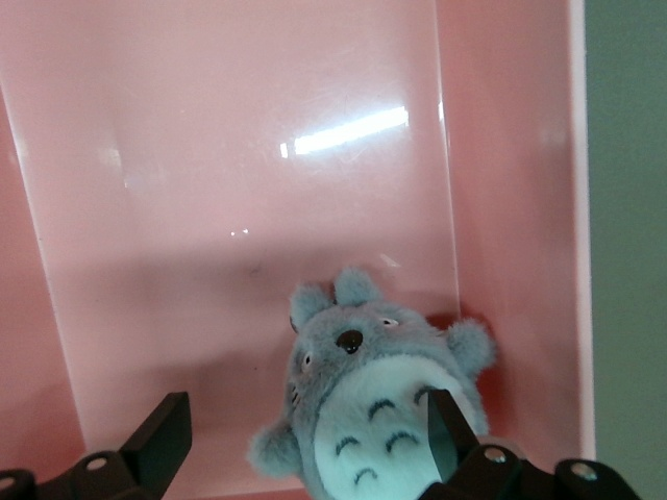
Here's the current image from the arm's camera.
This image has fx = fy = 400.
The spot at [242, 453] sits 22.6 cm from the camera.
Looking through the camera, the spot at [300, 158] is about 20.1 cm away.
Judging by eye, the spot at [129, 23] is 19.2 cm from the camera.
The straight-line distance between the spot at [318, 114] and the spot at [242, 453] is 18.9 cm.
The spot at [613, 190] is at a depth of 20.2 cm.
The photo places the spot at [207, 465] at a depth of 22.8 cm.
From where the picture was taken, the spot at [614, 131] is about 19.8 cm away.
